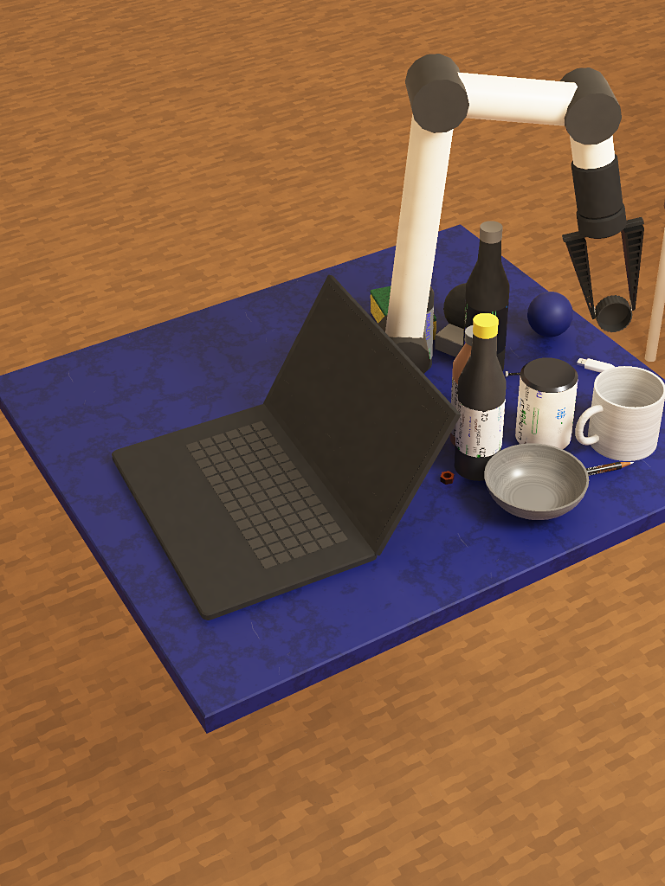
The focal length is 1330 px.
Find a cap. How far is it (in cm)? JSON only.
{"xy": [613, 313], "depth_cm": 177.5}
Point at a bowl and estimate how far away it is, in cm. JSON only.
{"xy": [536, 480], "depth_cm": 172.2}
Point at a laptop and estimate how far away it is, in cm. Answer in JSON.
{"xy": [294, 465], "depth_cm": 174.4}
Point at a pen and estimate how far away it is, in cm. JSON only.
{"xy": [607, 467], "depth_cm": 173.2}
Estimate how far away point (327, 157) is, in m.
4.358
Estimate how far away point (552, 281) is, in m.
3.750
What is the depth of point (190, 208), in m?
4.115
